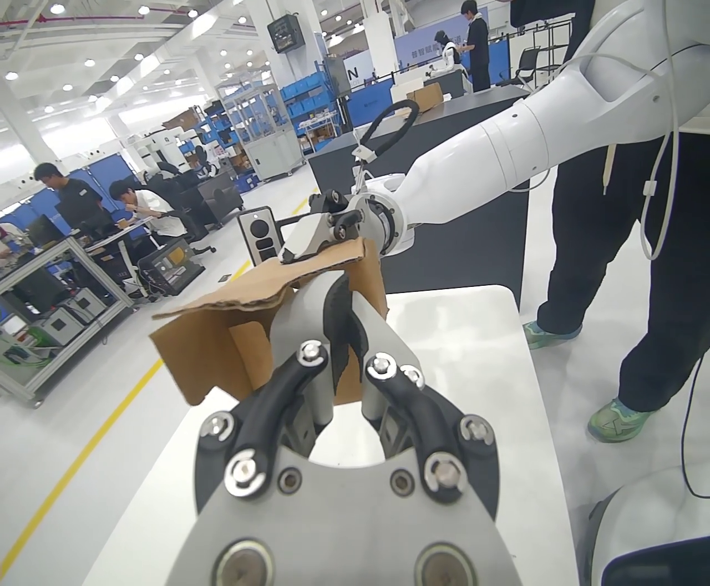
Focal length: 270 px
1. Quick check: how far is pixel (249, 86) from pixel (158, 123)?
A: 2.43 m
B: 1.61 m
A
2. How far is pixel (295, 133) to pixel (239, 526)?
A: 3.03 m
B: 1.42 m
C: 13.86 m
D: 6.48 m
D
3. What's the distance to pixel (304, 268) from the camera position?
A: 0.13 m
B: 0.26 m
A
